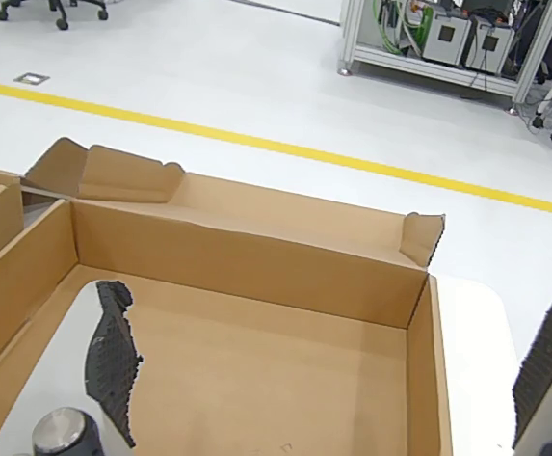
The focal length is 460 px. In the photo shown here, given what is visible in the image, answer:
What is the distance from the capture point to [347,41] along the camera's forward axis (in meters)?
2.672

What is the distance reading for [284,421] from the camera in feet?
1.080

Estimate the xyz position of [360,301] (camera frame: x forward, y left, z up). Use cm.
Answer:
(40.6, -7.1, -6.6)

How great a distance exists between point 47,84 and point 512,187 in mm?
2154

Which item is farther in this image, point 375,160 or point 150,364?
point 375,160

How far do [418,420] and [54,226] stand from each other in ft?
1.058

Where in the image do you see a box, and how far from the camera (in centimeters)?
[243,254], 41.2 centimeters

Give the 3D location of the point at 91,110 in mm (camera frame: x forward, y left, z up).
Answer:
(2144, 789, 496)

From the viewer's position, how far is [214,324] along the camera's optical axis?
0.403m

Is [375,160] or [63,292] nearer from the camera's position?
[63,292]

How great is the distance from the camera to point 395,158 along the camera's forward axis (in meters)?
2.047

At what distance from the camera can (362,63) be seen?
2.899 meters

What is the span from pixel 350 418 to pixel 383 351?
0.073m

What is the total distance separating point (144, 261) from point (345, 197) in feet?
4.649

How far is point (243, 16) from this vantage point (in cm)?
330.9

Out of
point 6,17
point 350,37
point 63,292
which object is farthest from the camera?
point 6,17

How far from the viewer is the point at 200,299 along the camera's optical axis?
1.399 feet

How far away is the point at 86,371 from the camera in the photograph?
99 mm
